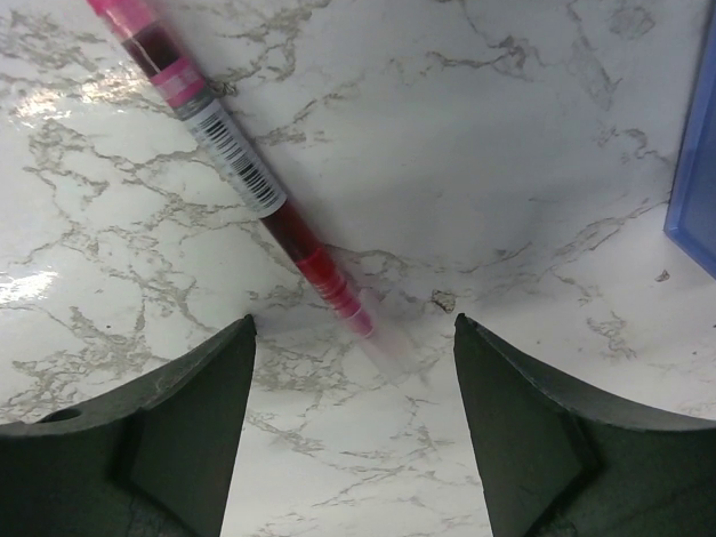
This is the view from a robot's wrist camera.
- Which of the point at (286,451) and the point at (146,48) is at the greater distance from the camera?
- The point at (286,451).
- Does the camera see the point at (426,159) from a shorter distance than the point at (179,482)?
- Nope.
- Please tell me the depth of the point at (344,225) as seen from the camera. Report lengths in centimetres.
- 13.1 cm.
